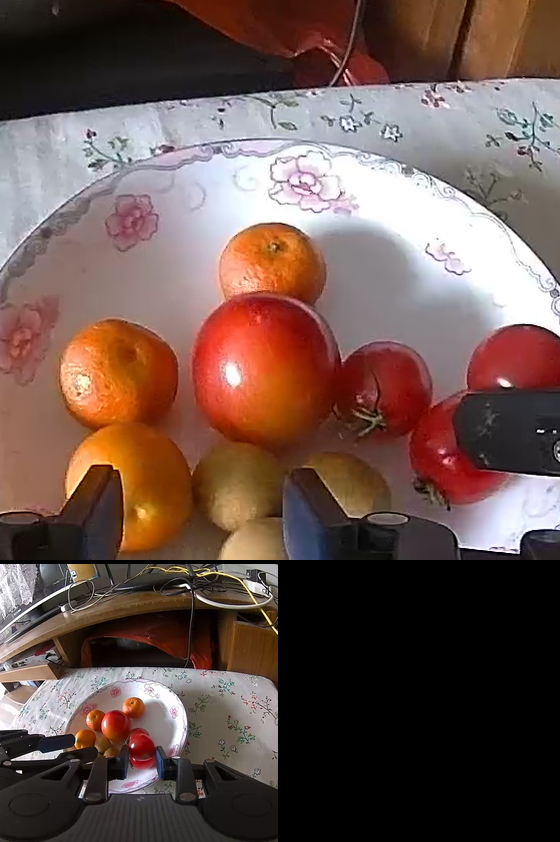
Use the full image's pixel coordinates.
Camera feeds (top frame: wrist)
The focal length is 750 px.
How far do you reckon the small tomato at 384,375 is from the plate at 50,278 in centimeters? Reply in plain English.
About 10.5 centimetres apart.
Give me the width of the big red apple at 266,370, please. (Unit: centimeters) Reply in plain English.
3.9 centimetres wide.
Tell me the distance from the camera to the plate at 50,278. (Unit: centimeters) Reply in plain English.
Roughly 23.1 centimetres from the viewpoint.
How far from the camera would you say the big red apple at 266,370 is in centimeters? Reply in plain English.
I'd say 19.3 centimetres.
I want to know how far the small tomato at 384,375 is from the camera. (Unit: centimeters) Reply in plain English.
That's 20.5 centimetres.
